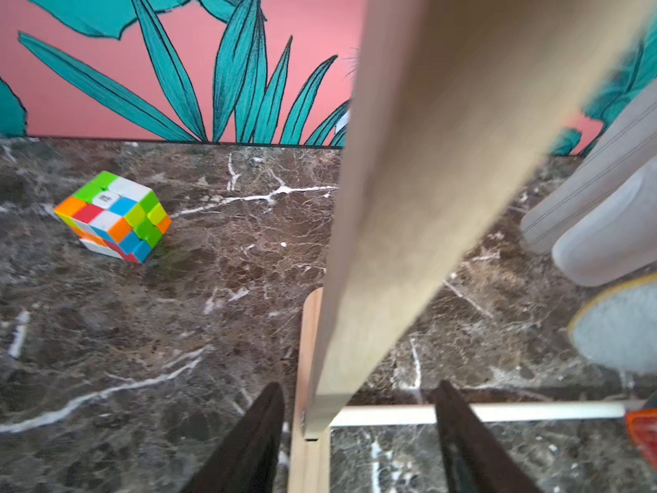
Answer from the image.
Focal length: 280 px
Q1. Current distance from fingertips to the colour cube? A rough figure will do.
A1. about 11 in

